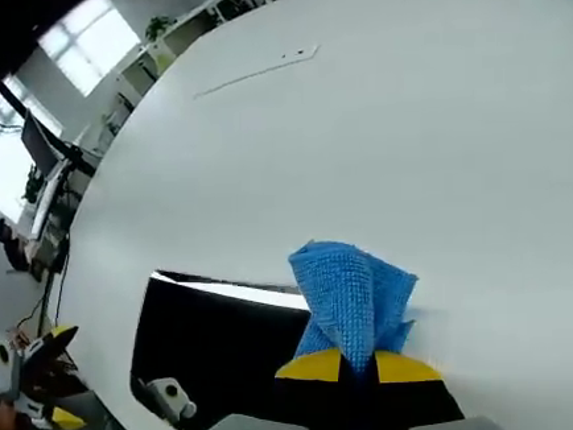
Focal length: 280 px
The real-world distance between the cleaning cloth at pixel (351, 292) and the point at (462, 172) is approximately 16 centimetres.
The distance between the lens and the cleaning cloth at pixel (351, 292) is 10 centimetres.
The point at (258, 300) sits 22 centimetres from the camera.
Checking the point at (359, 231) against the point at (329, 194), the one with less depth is the point at (359, 231).
